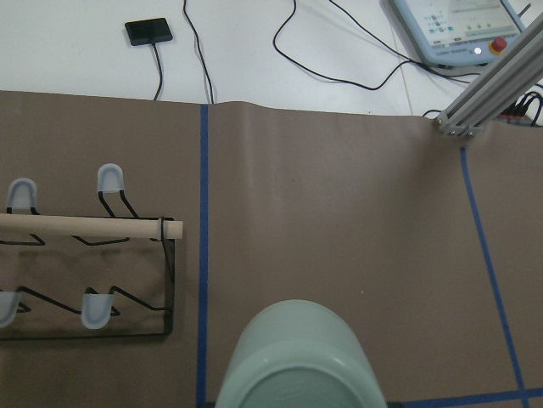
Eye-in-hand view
Q1. what depth is pixel (215, 259) at
(in inches)
A1. 19 inches.

Q2. how far is pixel (5, 264) from pixel (314, 136) in real life
(in inches)
A2. 16 inches.

Q3. Does pixel (403, 307) fall at a range of less than 9 inches from the camera? Reply YES or NO.
A3. NO.

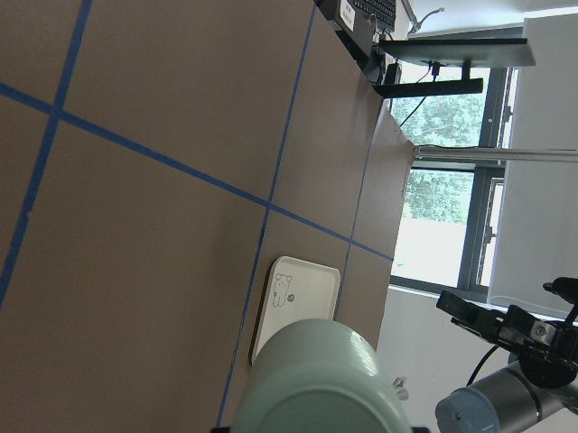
Q4. what depth is pixel (20, 30) at
(in inches)
A4. 15 inches.

Q5. how far is pixel (98, 368) from pixel (175, 206) in real life
(in inches)
A5. 9 inches.

Q6. Does pixel (98, 368) fall at a range of less than 9.7 inches from the camera? Reply YES or NO.
A6. NO.

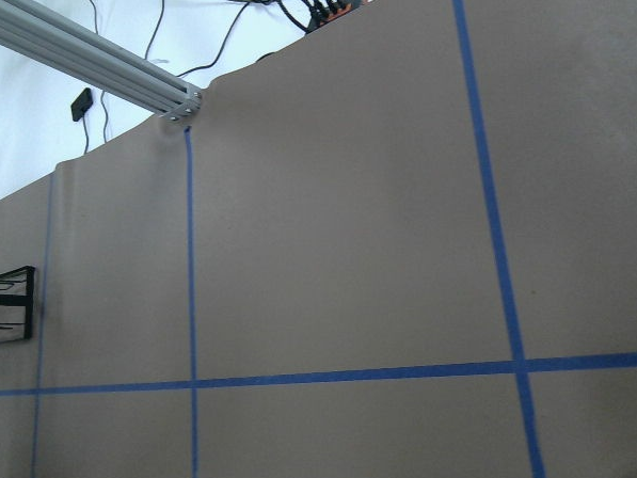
Q7. what depth is pixel (86, 284) at
(in inches)
A7. 30 inches.

Q8. how far is pixel (393, 285) from pixel (626, 20) in real life
(in inches)
A8. 11 inches.

Q9. Does pixel (402, 213) fall at a range of less than 7.8 inches from the camera? Reply YES or NO.
A9. NO.

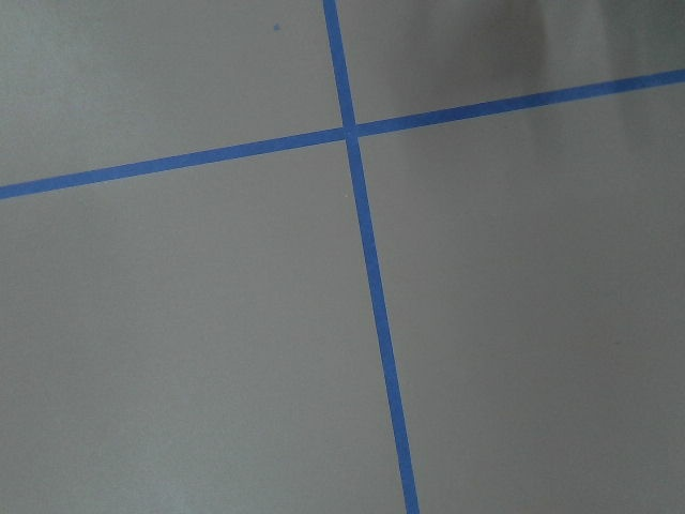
Q10. what depth is pixel (51, 405) at
(in inches)
A10. 16 inches.

Q11. how far is pixel (41, 53) from pixel (51, 405) in real life
(in inches)
A11. 11 inches.

Q12. Does pixel (41, 53) fall at a range of less than 30 inches from the camera? Reply YES or NO.
A12. YES.

